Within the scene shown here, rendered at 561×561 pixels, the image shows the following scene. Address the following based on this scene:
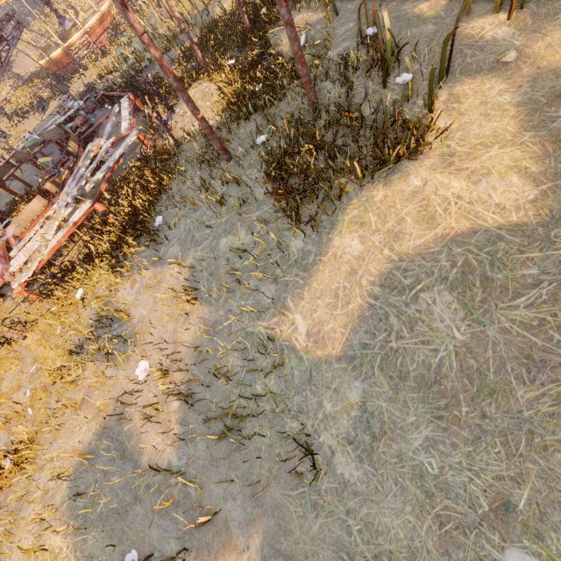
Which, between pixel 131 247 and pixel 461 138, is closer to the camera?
pixel 461 138

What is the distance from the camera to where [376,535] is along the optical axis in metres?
2.73

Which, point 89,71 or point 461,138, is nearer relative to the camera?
point 461,138

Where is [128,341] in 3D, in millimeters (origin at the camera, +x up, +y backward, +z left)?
(-1178, -5422, 2940)

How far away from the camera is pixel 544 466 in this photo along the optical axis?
2387 mm

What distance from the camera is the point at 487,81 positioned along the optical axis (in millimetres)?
4367

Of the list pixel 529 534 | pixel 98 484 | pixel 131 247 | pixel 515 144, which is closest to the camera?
pixel 529 534

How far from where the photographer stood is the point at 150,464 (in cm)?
444

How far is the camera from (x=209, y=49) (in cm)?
1191

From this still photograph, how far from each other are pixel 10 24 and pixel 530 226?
3485 inches

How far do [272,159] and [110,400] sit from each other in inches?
211

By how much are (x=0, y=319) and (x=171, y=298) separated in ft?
24.7

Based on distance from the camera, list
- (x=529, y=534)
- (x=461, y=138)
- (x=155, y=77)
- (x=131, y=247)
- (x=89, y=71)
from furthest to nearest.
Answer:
(x=89, y=71), (x=155, y=77), (x=131, y=247), (x=461, y=138), (x=529, y=534)

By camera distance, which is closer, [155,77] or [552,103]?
[552,103]

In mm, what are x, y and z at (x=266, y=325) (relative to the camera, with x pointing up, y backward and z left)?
(-687, -4270, 207)

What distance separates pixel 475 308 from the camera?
3117 millimetres

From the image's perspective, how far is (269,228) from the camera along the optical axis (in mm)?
4891

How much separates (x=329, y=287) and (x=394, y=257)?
3.15ft

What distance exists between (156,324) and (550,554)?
579 centimetres

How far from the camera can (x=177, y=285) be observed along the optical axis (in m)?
5.60

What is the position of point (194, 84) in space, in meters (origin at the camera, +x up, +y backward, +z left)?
(7.45, -10.67, 3.28)

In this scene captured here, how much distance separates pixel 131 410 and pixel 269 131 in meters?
5.80

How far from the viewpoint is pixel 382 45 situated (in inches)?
181
